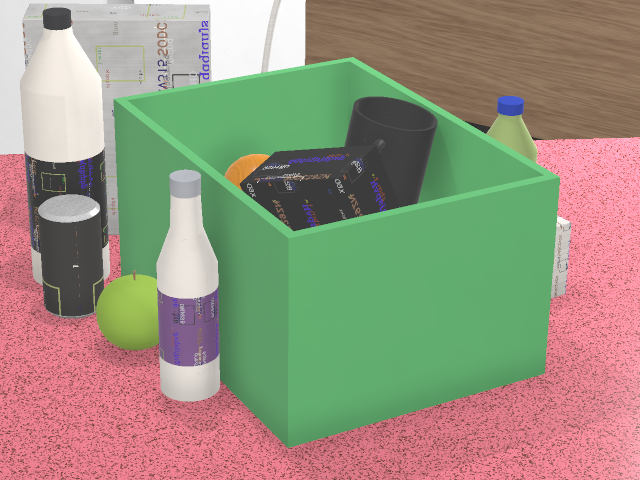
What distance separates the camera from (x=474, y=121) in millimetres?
4871

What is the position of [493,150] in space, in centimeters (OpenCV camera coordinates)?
(17.6, -9.1, 169.7)

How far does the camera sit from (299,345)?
1.54m

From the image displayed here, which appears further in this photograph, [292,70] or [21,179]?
[21,179]

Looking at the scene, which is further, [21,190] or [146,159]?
[21,190]

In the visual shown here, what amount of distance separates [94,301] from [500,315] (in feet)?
1.49

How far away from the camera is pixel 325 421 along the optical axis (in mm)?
1594

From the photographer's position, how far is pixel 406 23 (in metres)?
4.88

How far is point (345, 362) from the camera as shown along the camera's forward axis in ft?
5.18

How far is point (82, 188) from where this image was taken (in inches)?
72.03

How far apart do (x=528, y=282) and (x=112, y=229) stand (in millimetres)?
576

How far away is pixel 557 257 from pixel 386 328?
33.7 centimetres

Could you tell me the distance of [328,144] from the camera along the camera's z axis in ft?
6.41

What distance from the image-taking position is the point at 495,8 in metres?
4.70

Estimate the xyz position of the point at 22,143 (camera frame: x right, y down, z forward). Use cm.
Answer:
(-65.3, -21.2, 366.4)

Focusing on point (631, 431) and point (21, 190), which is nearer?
point (631, 431)

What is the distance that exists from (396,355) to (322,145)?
415mm
